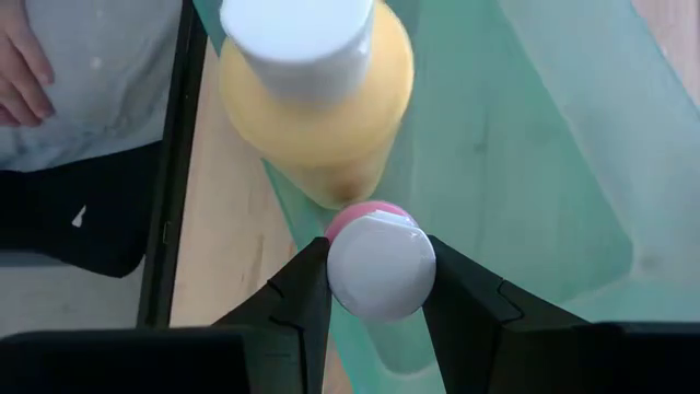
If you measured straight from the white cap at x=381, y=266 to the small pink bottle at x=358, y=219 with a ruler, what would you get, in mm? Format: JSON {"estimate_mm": 13}
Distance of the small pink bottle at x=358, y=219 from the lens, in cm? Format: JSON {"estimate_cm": 9.1}
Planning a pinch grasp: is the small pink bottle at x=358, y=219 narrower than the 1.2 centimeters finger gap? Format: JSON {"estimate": false}
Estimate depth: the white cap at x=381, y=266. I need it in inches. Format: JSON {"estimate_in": 3.5}
